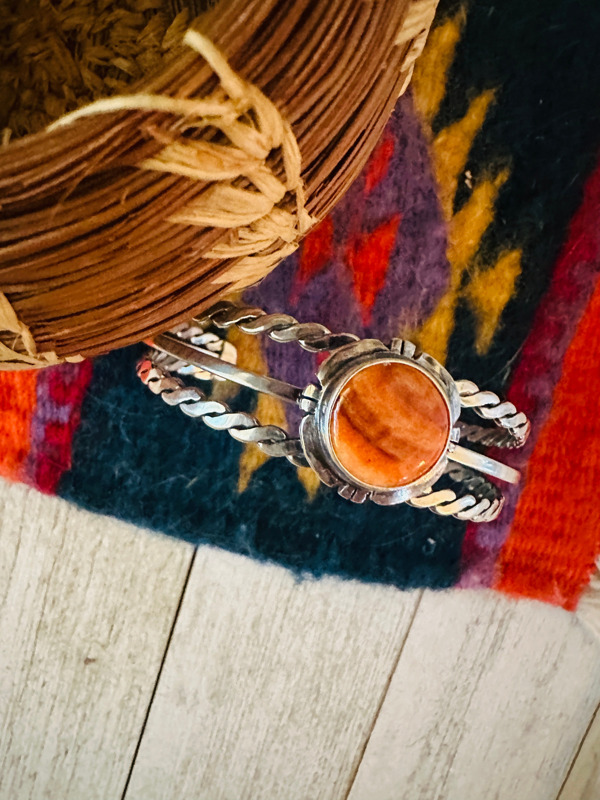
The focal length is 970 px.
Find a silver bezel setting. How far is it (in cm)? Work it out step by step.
Position in the image: (330, 395)
Edge pixels: (343, 496), (394, 339)
Span in pixels = √((394 − 343)² + (496 − 339)²) = 165 px
Actual span ≈ 2.5 cm
Distance = focal length × actual span / span in pixels = 970 × 2.5 / 165 = 14.7 cm
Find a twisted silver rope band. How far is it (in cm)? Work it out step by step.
Position in the image: (217, 411)
Edge pixels: (137, 366), (306, 462)
Span in pixels = √((306 − 137)² + (462 − 366)²) = 194 px
Actual span ≈ 3.0 cm
Distance = focal length × actual span / span in pixels = 970 × 3.0 / 194 = 15.0 cm
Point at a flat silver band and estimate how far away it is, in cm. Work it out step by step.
Position in the image: (484, 464)
Edge pixels: (449, 451), (519, 478)
Span in pixels = √((519 − 449)² + (478 − 451)²) = 75 px
Actual span ≈ 1.2 cm
Distance = focal length × actual span / span in pixels = 970 × 1.2 / 75 = 15.5 cm
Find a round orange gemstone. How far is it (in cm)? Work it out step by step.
Position in the image: (389, 426)
Edge pixels: (368, 485), (410, 365)
Span in pixels = √((410 − 368)² + (485 − 365)²) = 127 px
Actual span ≈ 2.0 cm
Distance = focal length × actual span / span in pixels = 970 × 2.0 / 127 = 15.3 cm
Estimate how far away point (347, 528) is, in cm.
18.0
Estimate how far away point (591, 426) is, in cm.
18.2
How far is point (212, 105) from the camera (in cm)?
10.9
